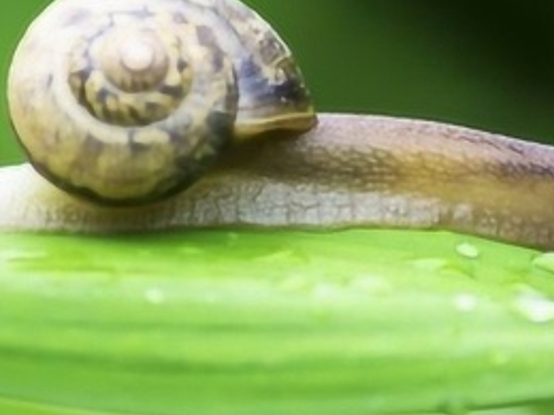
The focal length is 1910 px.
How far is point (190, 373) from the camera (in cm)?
9.5
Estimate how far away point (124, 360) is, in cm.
9.5
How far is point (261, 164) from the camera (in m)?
0.12
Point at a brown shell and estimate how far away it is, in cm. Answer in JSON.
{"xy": [148, 86], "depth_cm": 11.8}
